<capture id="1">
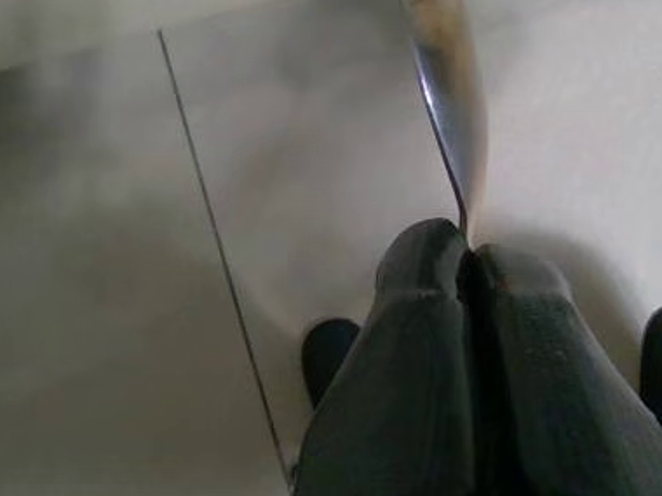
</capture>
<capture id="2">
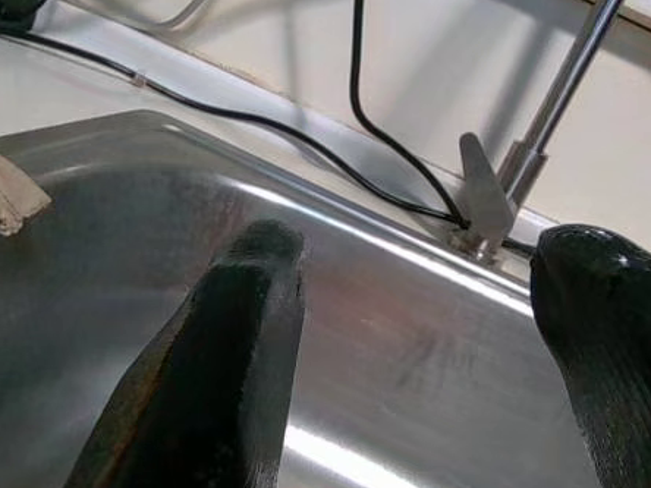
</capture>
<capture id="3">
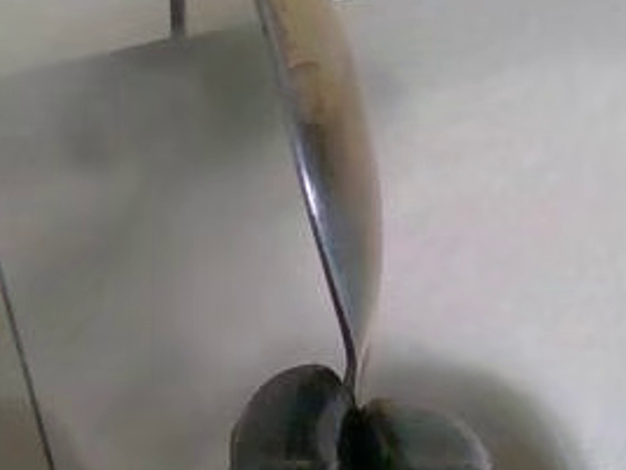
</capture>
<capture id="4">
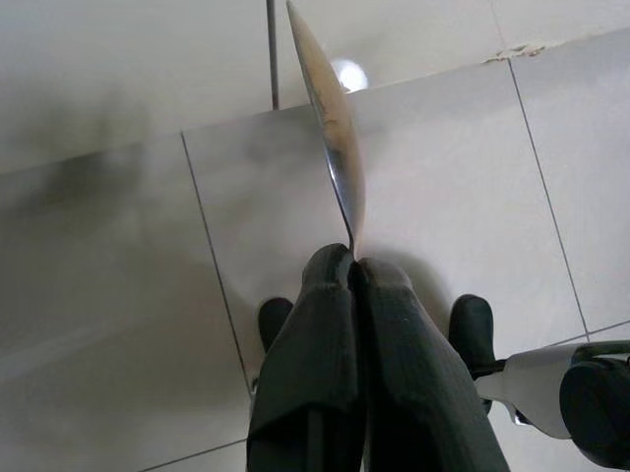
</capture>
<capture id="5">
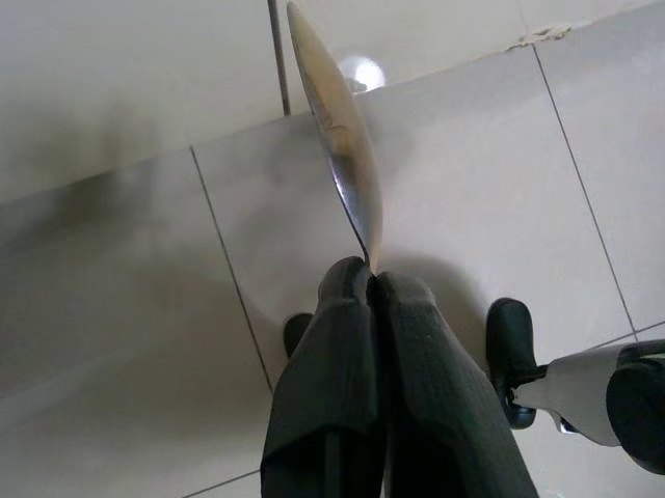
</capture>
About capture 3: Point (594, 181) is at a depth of seventy-two centimetres.
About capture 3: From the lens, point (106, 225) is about sixty-six centimetres away.
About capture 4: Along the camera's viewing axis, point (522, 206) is seventy centimetres out.
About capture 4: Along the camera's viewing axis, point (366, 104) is sixty-seven centimetres out.
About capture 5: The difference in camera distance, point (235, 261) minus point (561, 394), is eighteen centimetres.
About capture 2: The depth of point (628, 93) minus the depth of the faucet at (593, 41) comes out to seven centimetres.
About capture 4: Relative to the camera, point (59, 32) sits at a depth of twenty-nine centimetres.
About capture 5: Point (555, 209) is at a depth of sixty-nine centimetres.
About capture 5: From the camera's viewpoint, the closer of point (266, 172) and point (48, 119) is point (48, 119).
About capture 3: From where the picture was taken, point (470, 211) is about seventy centimetres away.
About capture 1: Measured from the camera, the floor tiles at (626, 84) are sixty-six centimetres away.
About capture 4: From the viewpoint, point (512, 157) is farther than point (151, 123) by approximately nineteen centimetres.
